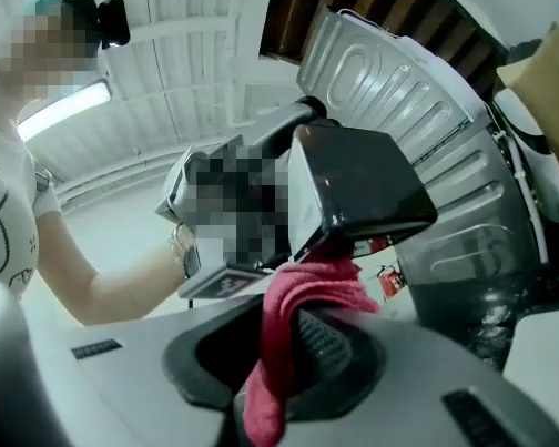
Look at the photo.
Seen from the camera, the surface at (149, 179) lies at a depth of 6 feet.
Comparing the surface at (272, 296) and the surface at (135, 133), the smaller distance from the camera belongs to the surface at (272, 296).
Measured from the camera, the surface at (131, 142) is 5 feet away.
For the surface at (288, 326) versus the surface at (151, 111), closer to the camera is the surface at (288, 326).
